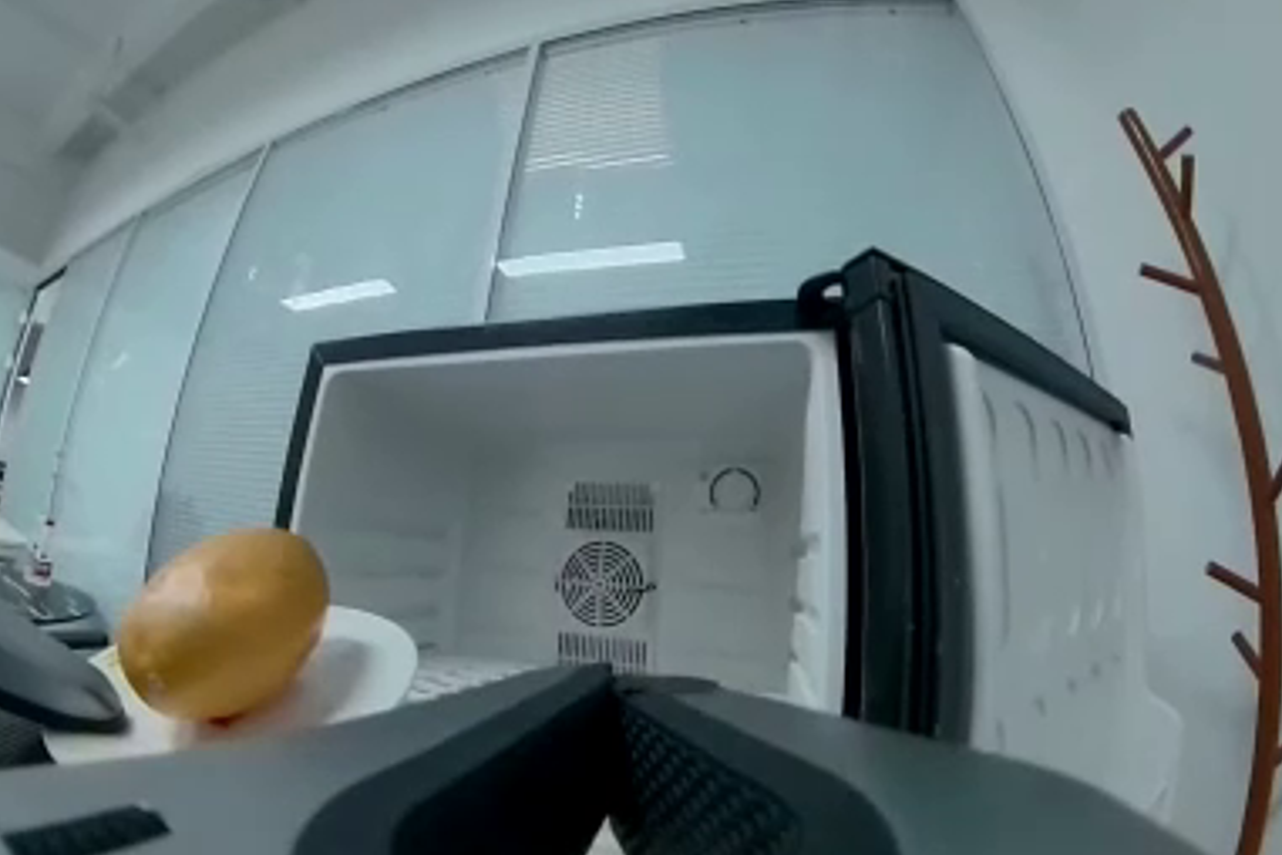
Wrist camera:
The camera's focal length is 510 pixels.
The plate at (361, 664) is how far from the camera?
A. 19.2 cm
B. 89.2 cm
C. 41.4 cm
A
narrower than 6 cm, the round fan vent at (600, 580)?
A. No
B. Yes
A
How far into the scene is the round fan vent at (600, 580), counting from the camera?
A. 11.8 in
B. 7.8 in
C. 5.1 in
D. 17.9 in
D
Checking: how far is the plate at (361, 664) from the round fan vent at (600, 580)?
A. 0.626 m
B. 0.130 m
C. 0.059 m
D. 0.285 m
D
